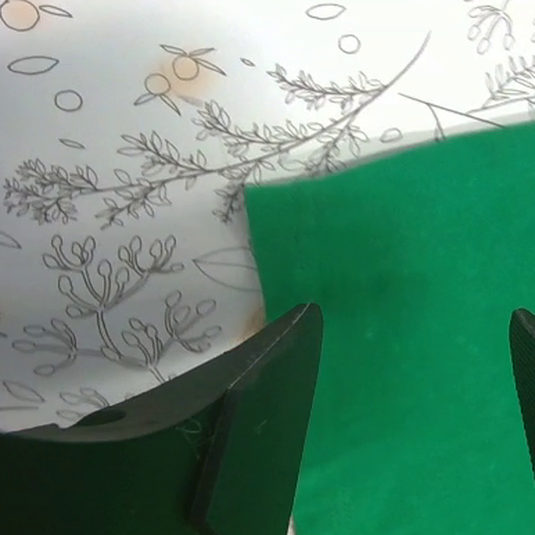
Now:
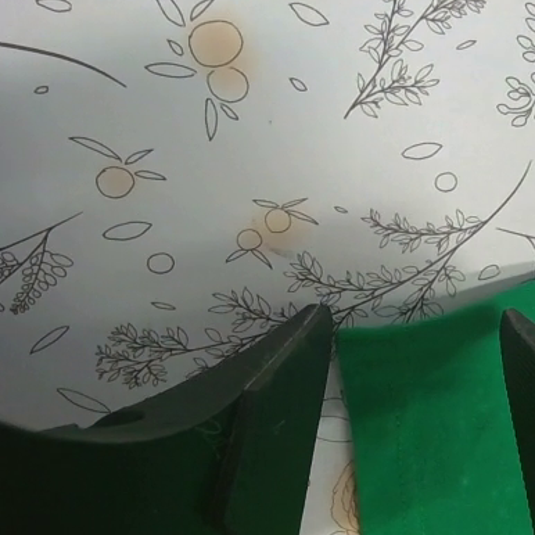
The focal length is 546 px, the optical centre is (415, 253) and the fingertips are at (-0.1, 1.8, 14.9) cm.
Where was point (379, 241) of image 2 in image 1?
[284, 96]
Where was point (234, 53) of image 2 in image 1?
out of view
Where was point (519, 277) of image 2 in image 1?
[419, 143]
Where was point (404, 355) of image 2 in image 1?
[309, 209]
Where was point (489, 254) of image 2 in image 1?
[392, 118]
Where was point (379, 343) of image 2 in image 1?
[285, 195]
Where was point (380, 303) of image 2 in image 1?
[286, 157]
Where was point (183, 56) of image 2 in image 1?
out of view
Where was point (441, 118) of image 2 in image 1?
out of view
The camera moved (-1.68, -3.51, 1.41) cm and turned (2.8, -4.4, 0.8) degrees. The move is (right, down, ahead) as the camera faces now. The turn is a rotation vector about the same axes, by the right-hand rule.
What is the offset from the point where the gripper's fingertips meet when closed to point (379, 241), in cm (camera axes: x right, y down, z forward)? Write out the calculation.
Match in image 1: (284, 96)
Lens distortion: small
With the camera's turn undone = (284, 96) rotated by (-2.8, 4.4, -0.8) degrees = (327, 128)
Parallax in y = 128 - 241 = -113 px
Pixels from centre = 128 - 253 = -125 px
Depth = (focal length * move down - pixels from centre * move ahead) / parallax = (546 * (-3.51) - (-125) * 1.41) / (-113) = (-1916.46 - (-176.25)) / (-113) = -1740.21 / (-113) = 15.4 cm
Right of the camera = (x - centre x) * depth / focal length = (379 - 415) * 15.4 / 546 = -1.0 cm
Down from the camera = (y - centre y) * depth / focal length = (241 - 253) * 15.4 / 546 = -0.3 cm
From the fingertips = (right, down, depth) - fingertips = (-1.0, -0.3, 15.4) - (-0.1, 1.8, 14.9) = (-0.9, -2.1, 0.5) cm
Is that point where the fingertips would close? no
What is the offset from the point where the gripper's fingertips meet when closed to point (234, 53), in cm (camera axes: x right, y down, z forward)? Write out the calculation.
Match in image 1: out of view, so can't triangulate
Depth by eye ≈ 13.5 cm
Right of the camera = (x - centre x) * depth / focal length = (234 - 415) * 13.5 / 546 = -4.5 cm
Down from the camera = (y - centre y) * depth / focal length = (53 - 253) * 13.5 / 546 = -4.9 cm
From the fingertips = (right, down, depth) - fingertips = (-4.5, -4.9, 13.5) - (-0.1, 1.8, 14.9) = (-4.4, -6.7, -1.4) cm
Is that point where the fingertips would close? no
